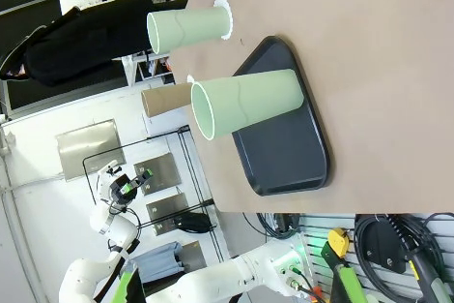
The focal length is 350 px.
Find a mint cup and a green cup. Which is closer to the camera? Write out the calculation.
Mint cup: pixel (227, 105), depth ≈ 47.1 cm
Green cup: pixel (172, 29), depth ≈ 62.7 cm
Depths: 47.1 < 62.7
Answer: mint cup
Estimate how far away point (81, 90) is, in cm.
406.2
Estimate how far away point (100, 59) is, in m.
2.28
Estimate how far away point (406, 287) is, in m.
0.64
